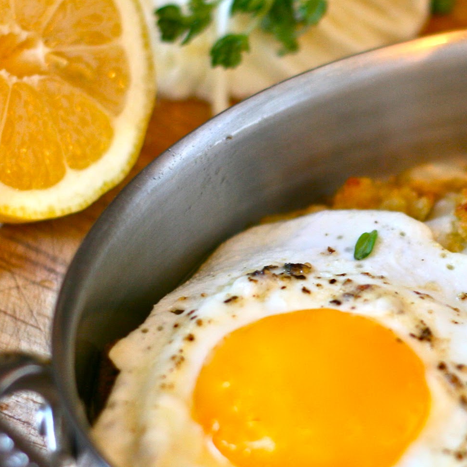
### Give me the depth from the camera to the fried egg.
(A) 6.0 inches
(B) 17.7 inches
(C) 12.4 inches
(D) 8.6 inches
D

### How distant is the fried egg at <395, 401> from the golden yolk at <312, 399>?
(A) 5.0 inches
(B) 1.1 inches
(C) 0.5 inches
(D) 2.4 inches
C

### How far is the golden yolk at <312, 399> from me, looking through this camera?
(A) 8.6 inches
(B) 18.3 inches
A

